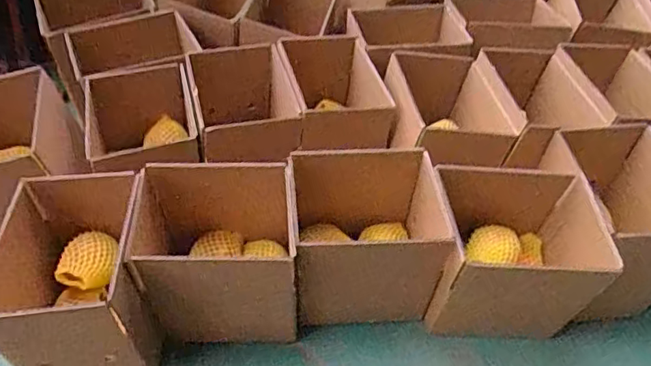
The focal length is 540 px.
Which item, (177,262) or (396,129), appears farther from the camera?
(396,129)

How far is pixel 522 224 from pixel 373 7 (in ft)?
1.788

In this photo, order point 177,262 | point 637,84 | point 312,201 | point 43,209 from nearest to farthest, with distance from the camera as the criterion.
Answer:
point 177,262
point 43,209
point 312,201
point 637,84

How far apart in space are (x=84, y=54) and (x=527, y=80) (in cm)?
85.0

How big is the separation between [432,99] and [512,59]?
0.170 metres

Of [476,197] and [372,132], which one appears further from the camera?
[372,132]

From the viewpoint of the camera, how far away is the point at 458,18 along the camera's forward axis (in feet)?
3.407

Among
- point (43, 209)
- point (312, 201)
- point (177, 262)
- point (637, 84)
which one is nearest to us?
point (177, 262)

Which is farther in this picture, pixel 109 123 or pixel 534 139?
pixel 109 123

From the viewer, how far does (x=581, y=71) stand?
1039mm

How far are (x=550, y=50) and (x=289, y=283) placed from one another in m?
0.683

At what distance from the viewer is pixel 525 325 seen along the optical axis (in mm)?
812

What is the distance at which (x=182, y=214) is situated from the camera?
32.23 inches

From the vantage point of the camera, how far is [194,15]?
1.025 meters

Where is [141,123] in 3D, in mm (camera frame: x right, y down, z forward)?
(-359, -115, 1049)

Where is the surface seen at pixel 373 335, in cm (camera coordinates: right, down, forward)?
(7.4, 23.5, 83.0)

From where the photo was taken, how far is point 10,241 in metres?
0.747

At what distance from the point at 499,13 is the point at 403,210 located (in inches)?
21.04

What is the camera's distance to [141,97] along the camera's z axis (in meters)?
0.986

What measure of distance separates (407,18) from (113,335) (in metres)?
0.835

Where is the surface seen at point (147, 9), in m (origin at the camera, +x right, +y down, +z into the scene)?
(-0.336, -0.329, 1.018)

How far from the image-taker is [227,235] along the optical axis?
859mm

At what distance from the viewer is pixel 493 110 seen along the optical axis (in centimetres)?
94.7
